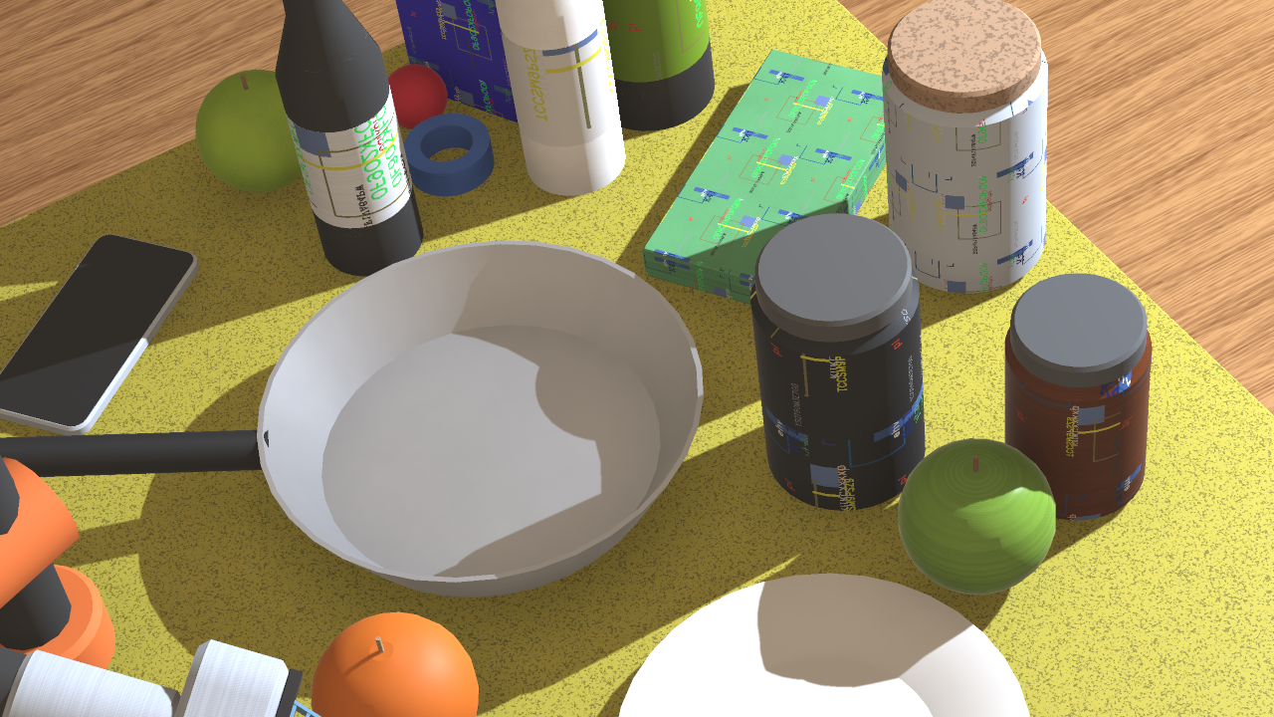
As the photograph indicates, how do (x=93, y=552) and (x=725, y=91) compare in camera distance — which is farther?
(x=725, y=91)

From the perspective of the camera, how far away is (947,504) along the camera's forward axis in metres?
1.303

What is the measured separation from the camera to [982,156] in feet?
4.599

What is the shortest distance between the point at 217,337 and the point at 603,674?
13.36 inches

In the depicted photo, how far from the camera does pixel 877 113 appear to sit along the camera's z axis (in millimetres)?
1560

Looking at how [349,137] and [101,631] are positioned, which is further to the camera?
[349,137]

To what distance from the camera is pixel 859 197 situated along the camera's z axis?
1.534 meters

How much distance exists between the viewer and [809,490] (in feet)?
4.531

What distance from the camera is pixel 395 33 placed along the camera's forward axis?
2.617 meters

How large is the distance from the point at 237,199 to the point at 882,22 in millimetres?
1088

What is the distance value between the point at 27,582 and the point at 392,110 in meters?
0.349

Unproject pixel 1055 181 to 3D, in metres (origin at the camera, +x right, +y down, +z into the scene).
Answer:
(0.377, -0.159, 2.384)

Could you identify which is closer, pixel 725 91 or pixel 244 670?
pixel 244 670

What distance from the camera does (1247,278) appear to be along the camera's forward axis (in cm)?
228.1

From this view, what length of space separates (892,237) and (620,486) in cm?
21.0

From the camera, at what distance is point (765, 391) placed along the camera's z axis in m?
1.353

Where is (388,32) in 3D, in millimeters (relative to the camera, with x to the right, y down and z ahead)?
(-246, -322, 2619)
